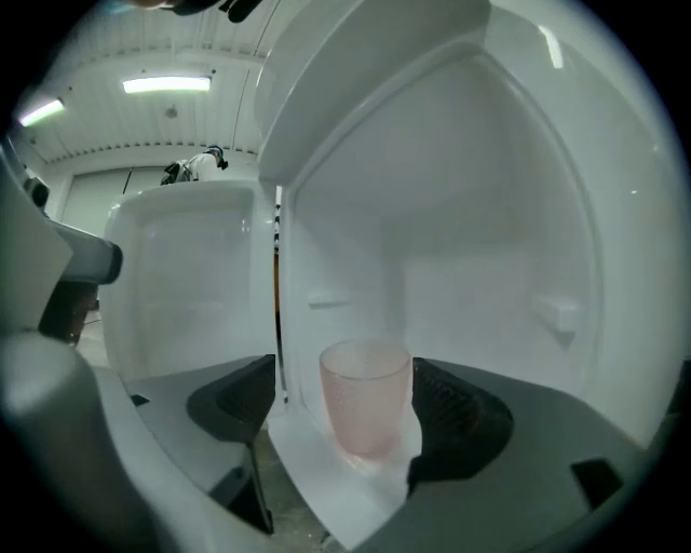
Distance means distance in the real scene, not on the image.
est. distance the spot at pixel 486,329 to the spot at pixel 226,282: 13 in.
est. distance the spot at pixel 224,307 to the spot at pixel 222,210: 6 in.
est. distance the spot at pixel 244,293 to the spot at pixel 308,336: 4 in.
